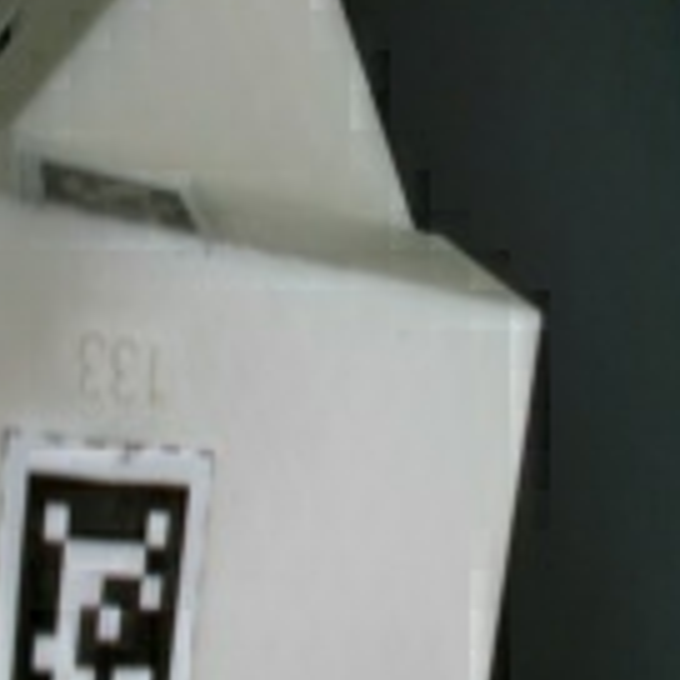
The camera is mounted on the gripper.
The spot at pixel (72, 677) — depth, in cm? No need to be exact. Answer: around 10 cm
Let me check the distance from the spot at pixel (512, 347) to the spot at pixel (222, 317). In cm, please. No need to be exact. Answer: around 4 cm
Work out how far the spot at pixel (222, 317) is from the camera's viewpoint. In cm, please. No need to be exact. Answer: around 10 cm
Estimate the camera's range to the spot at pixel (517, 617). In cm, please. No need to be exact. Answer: around 35 cm
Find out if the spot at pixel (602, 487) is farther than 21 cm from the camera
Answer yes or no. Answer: yes
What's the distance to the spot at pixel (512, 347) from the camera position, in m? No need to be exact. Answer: around 0.11 m
